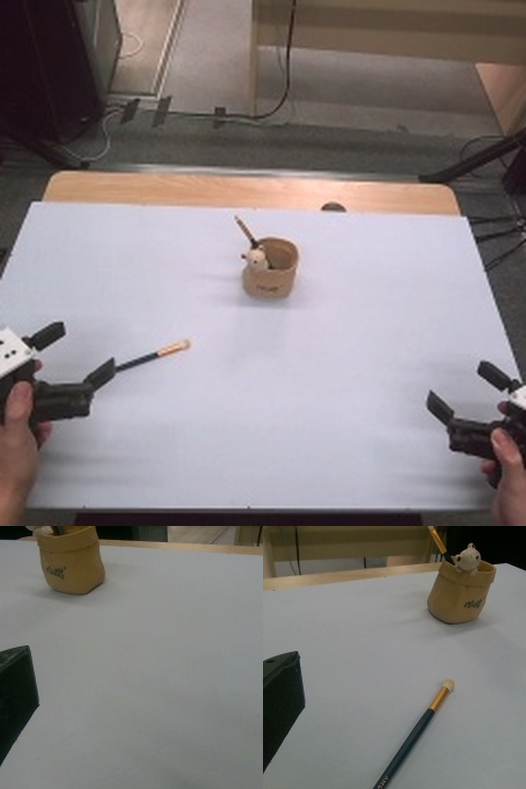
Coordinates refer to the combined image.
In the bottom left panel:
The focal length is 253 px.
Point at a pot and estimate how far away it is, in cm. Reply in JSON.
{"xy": [71, 557], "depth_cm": 30.9}
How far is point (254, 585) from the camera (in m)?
0.30
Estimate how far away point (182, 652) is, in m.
0.22
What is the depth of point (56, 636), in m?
0.27
